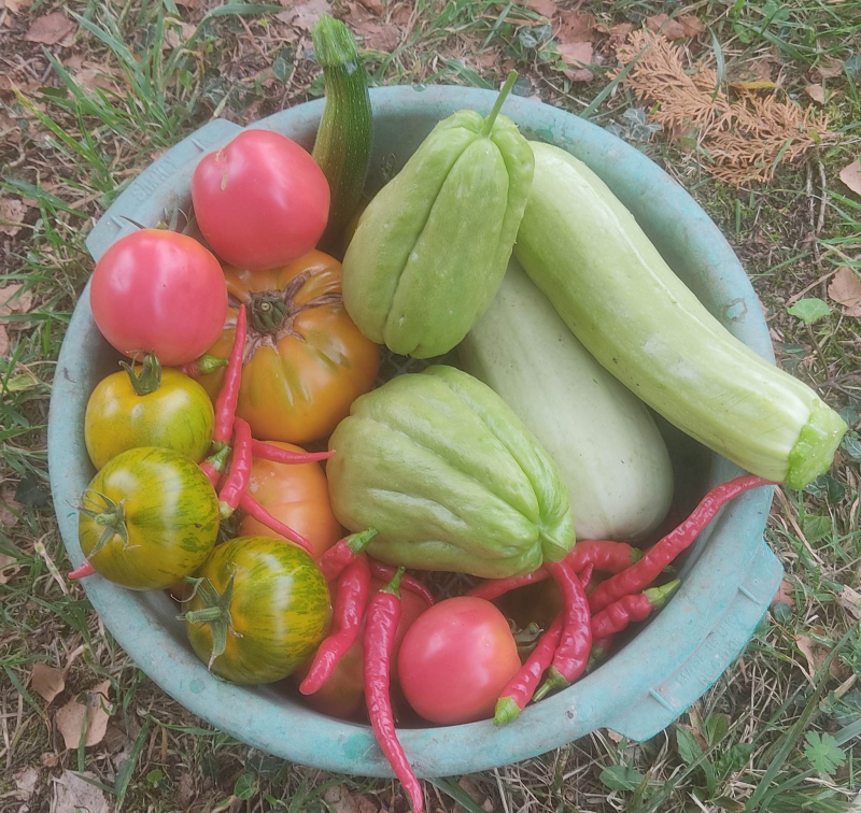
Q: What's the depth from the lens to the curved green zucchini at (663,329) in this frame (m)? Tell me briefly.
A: About 0.601 meters from the camera.
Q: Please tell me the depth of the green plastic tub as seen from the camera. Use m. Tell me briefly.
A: Around 0.560 meters.
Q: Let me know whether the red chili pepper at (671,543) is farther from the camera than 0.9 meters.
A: nope
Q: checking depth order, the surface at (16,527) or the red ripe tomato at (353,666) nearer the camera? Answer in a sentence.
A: The red ripe tomato at (353,666) is the nearer one.
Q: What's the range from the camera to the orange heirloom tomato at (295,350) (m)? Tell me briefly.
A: About 0.637 meters from the camera.
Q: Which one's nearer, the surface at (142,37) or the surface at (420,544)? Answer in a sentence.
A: It looks like the surface at (420,544) is nearer.
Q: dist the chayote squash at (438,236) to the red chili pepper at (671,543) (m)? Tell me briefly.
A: Roughly 0.201 meters in a straight line.
